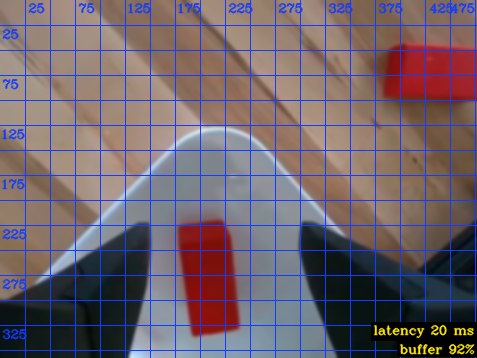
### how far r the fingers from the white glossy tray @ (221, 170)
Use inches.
4.0

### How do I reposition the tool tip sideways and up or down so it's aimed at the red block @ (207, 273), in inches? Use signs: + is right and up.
(-0.2, -2.2)

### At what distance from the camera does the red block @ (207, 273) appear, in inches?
7.0

